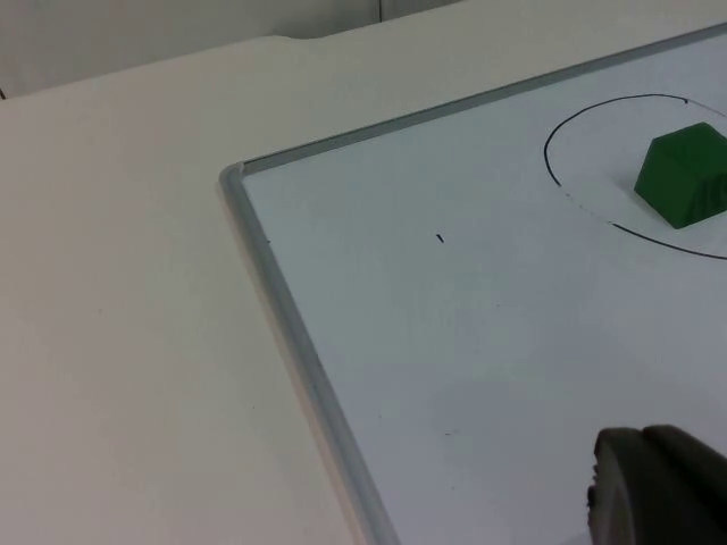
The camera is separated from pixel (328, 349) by 461mm.
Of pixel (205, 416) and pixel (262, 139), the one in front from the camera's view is pixel (205, 416).
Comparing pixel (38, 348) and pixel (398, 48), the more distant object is pixel (398, 48).
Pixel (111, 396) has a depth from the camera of 445mm.
